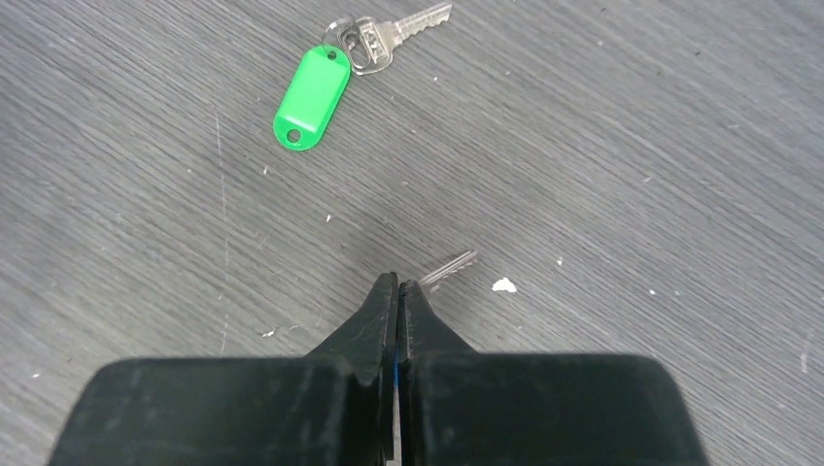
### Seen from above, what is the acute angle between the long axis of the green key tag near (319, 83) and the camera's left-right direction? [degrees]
66

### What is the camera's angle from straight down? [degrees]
4

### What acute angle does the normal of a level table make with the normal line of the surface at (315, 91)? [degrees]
1

